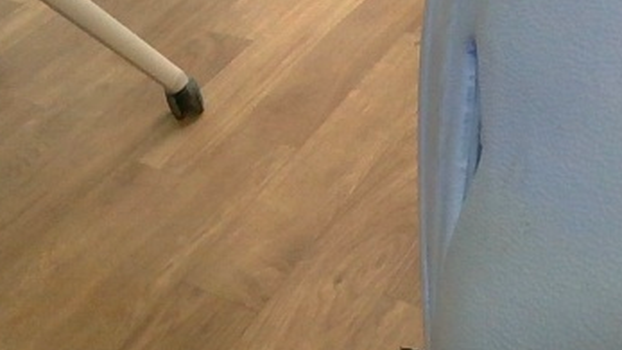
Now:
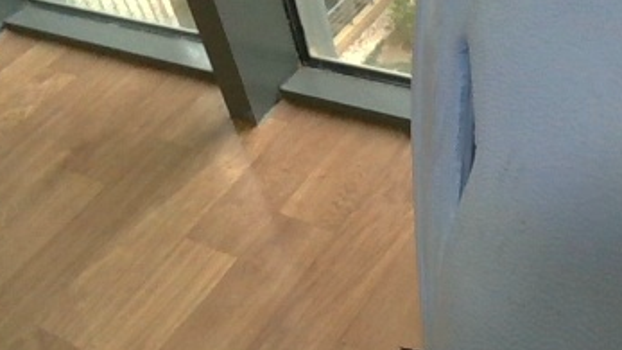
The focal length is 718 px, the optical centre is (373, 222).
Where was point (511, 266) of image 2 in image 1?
moved
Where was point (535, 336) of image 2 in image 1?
moved
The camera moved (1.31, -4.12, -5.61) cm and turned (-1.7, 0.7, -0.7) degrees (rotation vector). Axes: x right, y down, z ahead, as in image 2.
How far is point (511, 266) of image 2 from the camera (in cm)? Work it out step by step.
Same point in image 1: it moved, so can't triangulate
Depth by eye ≈ 7.3 cm
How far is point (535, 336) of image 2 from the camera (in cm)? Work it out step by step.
Same point in image 1: it moved, so can't triangulate
Depth by eye ≈ 7.1 cm
